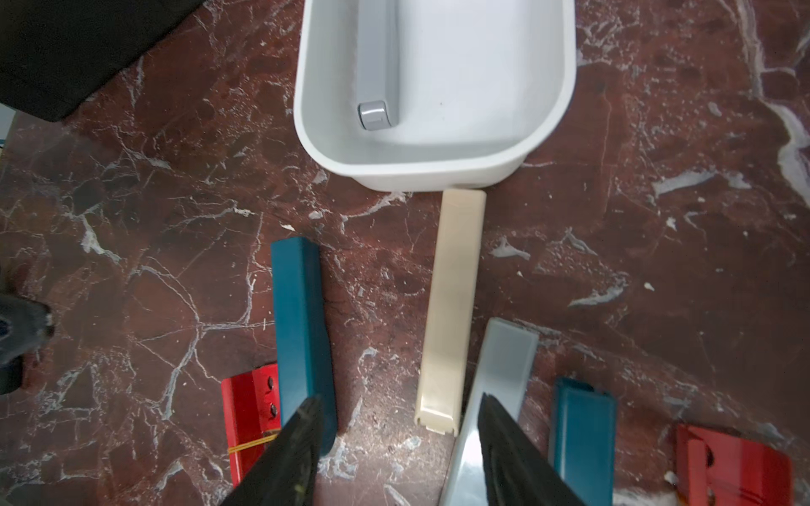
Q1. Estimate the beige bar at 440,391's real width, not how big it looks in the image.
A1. That'd be about 26 mm.

